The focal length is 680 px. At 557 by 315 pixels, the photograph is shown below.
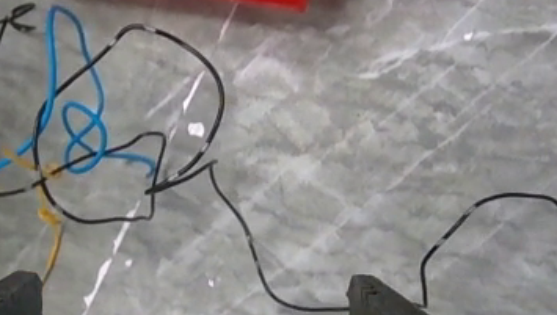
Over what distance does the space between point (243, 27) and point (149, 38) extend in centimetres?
4.0

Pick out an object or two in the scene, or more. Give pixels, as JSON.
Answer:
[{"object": "loose black cable", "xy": [240, 228]}]

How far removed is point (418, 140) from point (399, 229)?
0.106 feet

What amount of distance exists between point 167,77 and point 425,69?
100 millimetres

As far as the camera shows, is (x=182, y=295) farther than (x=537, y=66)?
Yes

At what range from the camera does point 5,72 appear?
0.969 feet

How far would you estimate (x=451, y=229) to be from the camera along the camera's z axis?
9.56 inches

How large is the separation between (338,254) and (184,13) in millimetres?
113

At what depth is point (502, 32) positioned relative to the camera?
244 mm

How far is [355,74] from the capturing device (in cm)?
25.6

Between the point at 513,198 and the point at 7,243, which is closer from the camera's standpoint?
the point at 513,198

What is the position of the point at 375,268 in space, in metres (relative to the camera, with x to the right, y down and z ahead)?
(0.035, 0.041, 0.248)

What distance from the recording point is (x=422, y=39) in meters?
0.250

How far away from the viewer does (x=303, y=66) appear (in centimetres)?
26.1

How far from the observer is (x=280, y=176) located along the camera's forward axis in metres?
0.260

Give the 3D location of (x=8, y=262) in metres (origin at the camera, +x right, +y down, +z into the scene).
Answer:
(-0.119, 0.046, 0.288)

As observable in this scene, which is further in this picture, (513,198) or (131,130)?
(131,130)

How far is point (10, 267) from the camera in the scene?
288mm
